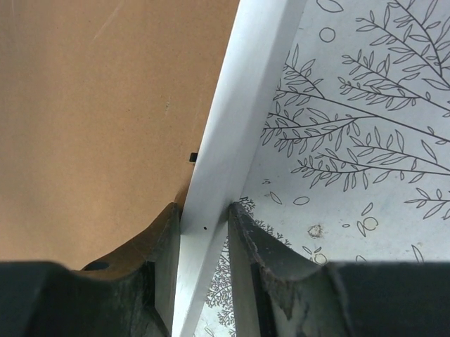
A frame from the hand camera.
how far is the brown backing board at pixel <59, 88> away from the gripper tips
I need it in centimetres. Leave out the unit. 10.5
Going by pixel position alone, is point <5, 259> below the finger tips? yes
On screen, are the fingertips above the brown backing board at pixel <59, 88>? no
